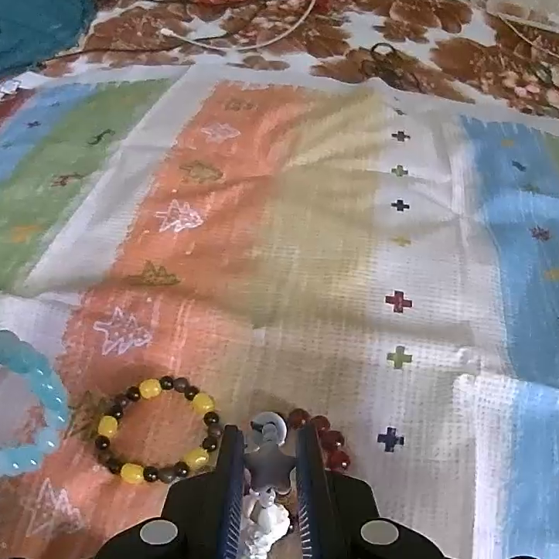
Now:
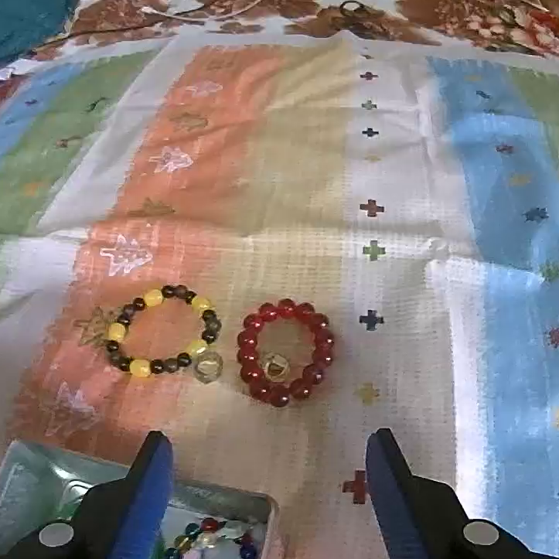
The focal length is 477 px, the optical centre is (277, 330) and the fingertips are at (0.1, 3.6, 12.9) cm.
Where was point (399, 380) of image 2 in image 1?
[415, 514]
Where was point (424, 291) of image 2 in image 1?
[451, 412]
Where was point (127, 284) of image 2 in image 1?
[121, 368]
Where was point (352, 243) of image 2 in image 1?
[376, 346]
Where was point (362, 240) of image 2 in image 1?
[387, 343]
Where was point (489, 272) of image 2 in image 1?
[519, 391]
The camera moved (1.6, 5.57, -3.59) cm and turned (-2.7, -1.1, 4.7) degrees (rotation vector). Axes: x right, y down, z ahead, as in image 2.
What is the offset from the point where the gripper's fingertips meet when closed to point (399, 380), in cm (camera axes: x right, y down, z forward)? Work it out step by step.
Same point in image 1: (415, 514)
Lens distortion: too large to triangulate
Estimated depth: about 28.9 cm
Right of the camera: about 7.6 cm
Down from the camera: about 3.1 cm
From the fingertips = (right, down, depth) - fingertips = (7.6, 3.1, 28.9) - (0.1, 3.6, 12.9) = (7.5, -0.5, 16.0) cm
Between the fingers? no
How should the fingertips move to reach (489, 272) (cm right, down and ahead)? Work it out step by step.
Same point in image 1: (519, 391)
Lens distortion: too large to triangulate
Estimated depth: about 32.5 cm
Right of the camera: about 15.6 cm
Down from the camera: about -4.3 cm
From the fingertips = (right, down, depth) - fingertips = (15.6, -4.3, 32.5) - (0.1, 3.6, 12.9) = (15.5, -7.9, 19.6) cm
Between the fingers? no
